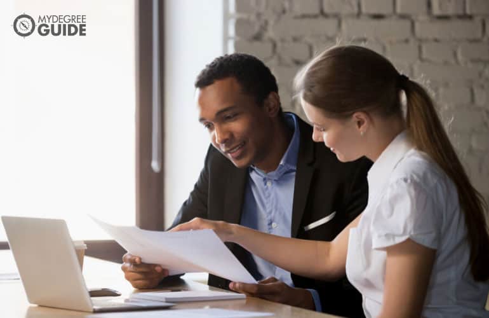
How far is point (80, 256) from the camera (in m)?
3.699
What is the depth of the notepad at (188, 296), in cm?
355.8
